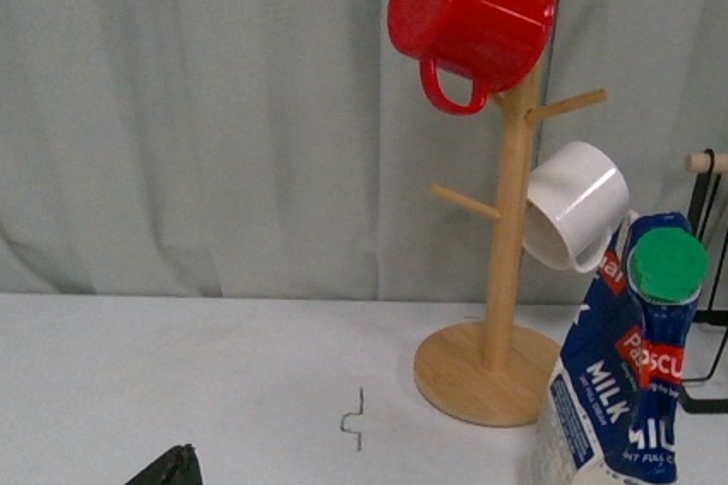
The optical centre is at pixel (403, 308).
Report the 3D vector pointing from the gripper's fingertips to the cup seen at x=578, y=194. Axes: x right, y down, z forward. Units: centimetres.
(11.0, -10.0, 36.6)

